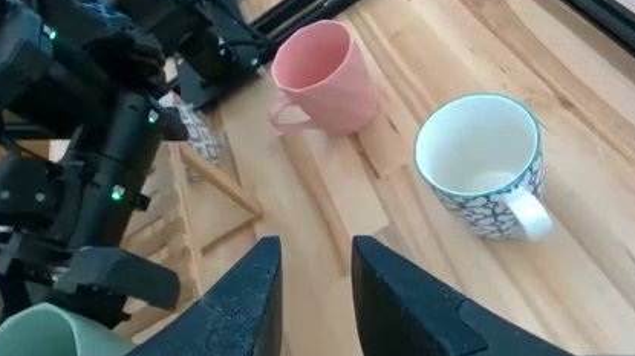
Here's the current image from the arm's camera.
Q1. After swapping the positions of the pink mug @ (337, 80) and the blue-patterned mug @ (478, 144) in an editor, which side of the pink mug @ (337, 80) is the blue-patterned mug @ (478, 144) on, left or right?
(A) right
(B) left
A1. (B) left

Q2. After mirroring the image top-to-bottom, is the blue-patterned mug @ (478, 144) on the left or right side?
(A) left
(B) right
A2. (B) right

